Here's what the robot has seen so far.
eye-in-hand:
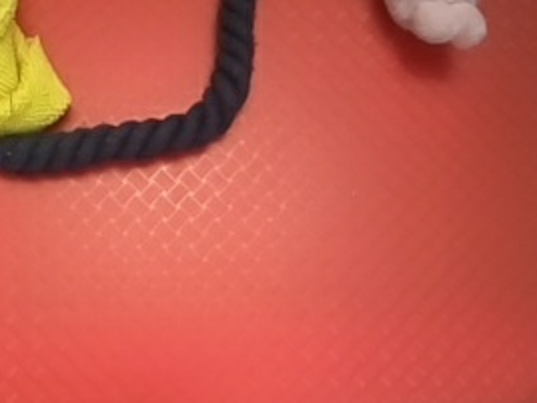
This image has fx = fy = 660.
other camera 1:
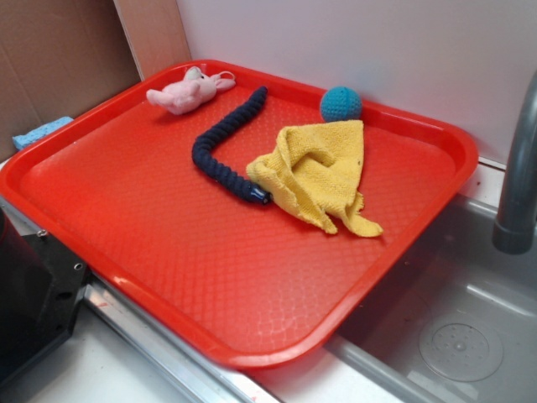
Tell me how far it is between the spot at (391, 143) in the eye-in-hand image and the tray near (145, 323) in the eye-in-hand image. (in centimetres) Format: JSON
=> {"estimate_cm": 14.0}
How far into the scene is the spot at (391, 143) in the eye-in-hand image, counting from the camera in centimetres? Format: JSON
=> {"estimate_cm": 32.2}
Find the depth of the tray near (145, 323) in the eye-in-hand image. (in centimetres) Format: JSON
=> {"estimate_cm": 28.3}
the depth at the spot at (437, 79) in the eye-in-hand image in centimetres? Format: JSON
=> {"estimate_cm": 33.4}
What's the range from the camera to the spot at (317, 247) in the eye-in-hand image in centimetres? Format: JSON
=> {"estimate_cm": 30.5}
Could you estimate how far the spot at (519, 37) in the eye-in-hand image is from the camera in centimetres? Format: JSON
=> {"estimate_cm": 34.8}
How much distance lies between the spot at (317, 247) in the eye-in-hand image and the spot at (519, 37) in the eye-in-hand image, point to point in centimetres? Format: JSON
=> {"estimate_cm": 14.6}
